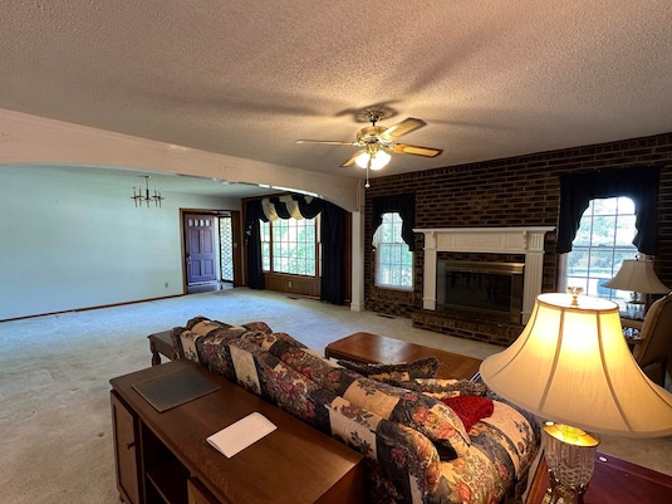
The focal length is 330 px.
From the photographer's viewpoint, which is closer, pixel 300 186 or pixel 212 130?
pixel 212 130

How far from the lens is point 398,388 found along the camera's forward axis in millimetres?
1316

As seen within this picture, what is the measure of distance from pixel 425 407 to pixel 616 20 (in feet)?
6.23

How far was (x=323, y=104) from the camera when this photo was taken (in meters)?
2.44

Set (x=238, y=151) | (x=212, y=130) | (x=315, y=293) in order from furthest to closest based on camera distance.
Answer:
1. (x=315, y=293)
2. (x=238, y=151)
3. (x=212, y=130)

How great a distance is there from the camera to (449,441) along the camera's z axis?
111 cm

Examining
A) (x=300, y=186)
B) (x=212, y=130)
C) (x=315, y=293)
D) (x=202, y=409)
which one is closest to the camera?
(x=202, y=409)

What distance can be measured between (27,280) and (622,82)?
24.5 feet

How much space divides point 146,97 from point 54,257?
475cm

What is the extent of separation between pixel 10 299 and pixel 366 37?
6.37 meters

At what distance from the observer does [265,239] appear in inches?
316

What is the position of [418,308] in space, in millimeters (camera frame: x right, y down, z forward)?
(1264, 888, 5226)

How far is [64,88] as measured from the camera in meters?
2.04

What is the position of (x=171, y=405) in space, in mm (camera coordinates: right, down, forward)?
(-670, 623, 1284)

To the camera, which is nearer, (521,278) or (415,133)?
(415,133)

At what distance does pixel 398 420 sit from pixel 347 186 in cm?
471

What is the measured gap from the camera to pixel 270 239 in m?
7.95

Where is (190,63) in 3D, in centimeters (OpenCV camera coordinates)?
(-81, -104, 182)

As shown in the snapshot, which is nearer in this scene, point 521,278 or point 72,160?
point 72,160

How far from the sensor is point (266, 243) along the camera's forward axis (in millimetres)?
8021

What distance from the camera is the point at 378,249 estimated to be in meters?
5.85

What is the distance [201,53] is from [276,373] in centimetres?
165

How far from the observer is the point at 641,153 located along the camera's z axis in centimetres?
361
